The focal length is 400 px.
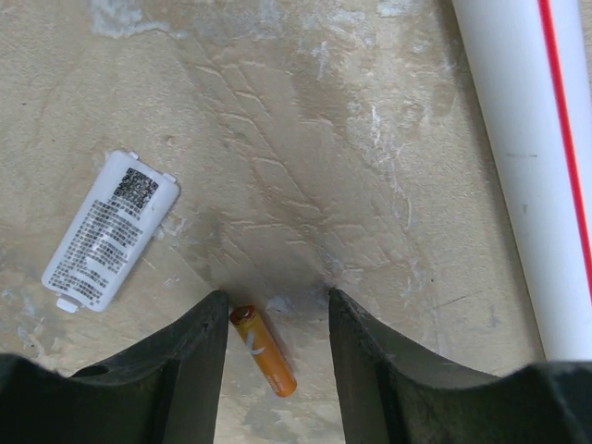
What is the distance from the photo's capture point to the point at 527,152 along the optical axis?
108 mm

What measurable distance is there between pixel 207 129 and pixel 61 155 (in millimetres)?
47

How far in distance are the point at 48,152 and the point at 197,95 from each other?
0.051 metres

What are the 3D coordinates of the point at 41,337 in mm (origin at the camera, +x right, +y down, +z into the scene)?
(-101, 46, 154)

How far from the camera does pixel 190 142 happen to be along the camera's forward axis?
12.4cm

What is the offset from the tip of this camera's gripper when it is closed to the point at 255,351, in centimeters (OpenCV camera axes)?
(-0.9, 2.1, 0.4)

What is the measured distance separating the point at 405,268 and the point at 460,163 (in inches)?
1.65

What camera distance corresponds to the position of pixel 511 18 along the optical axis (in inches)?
3.63

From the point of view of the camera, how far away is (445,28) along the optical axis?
4.46 inches

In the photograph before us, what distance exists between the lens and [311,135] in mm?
125

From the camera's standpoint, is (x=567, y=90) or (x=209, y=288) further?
(x=209, y=288)

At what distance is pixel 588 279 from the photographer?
12.2cm

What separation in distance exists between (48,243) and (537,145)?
0.154 meters

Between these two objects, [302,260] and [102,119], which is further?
[302,260]

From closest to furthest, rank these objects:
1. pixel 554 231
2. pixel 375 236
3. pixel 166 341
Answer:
pixel 166 341 < pixel 554 231 < pixel 375 236

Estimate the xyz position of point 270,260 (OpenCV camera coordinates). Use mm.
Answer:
(-9, 14, 144)

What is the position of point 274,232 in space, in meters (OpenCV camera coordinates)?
(-0.008, 0.004, 0.139)

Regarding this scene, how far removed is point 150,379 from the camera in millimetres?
63

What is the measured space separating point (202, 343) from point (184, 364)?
0.015 metres

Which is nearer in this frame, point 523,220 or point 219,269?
point 523,220

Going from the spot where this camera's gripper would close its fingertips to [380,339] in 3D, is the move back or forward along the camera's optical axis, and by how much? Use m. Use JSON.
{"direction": "back", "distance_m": 0.055}

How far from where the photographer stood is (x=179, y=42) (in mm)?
111

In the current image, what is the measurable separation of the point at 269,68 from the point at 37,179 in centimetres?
8.2

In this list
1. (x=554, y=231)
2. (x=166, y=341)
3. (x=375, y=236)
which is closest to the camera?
(x=166, y=341)

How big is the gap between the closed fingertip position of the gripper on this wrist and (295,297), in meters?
0.007

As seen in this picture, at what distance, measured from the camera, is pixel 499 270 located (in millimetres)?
151

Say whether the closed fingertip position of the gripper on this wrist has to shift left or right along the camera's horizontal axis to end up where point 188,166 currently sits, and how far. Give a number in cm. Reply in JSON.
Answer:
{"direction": "left", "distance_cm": 2.8}
